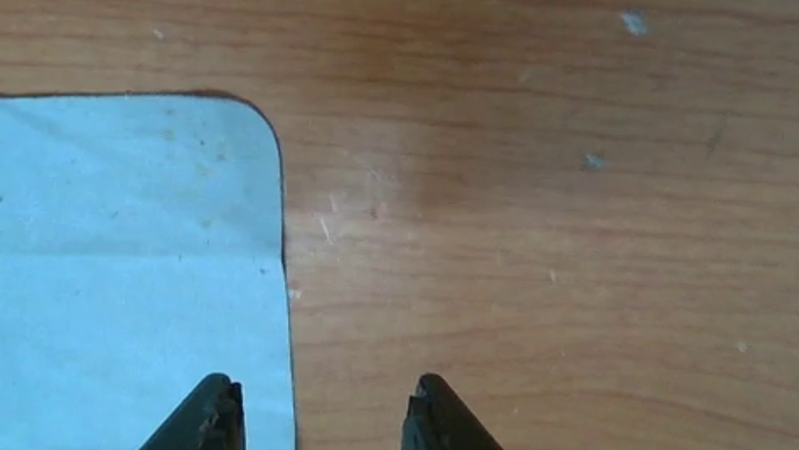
How much do the fingers need to go left or right to get in line with the light blue cloth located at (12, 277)?
[a] 6.2 cm left
[b] 6.2 cm right
-> a
how far ahead of the gripper tips is the light blue cloth along its axis
[a] 7.6 cm
[b] 16.4 cm
[c] 35.4 cm
[d] 3.6 cm
-> d
